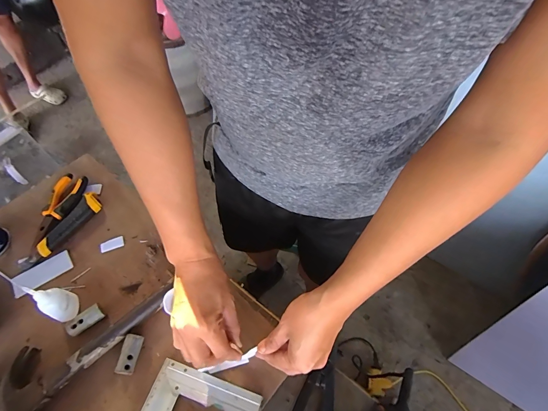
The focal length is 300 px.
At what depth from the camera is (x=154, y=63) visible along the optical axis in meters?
0.305

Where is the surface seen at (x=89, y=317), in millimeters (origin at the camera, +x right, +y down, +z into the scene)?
(-279, 170, 461)

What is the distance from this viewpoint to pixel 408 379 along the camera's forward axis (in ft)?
1.404

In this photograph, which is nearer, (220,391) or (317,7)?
(317,7)

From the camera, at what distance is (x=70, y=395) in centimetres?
42.2

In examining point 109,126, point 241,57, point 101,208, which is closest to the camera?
point 241,57

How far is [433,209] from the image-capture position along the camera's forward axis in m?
0.293

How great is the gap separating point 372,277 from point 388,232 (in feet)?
0.178

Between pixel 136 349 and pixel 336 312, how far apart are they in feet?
0.972

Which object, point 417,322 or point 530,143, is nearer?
point 530,143

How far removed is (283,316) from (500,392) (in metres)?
1.135

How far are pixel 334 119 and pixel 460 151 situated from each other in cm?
12.4

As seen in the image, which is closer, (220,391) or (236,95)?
(236,95)

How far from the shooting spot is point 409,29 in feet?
0.604

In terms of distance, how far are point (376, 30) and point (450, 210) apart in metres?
0.177

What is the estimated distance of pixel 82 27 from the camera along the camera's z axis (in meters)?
0.260

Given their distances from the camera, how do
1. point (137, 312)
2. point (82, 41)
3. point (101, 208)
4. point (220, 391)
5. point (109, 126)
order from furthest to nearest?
point (101, 208) → point (137, 312) → point (220, 391) → point (109, 126) → point (82, 41)

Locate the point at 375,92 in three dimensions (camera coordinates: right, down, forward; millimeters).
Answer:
(75, -84, 226)

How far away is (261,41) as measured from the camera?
0.234 metres

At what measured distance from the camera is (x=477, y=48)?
0.619 ft

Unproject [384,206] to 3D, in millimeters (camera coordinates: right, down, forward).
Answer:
(122, 1, 338)

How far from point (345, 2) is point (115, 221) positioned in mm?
535

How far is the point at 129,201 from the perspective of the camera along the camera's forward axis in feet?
1.969
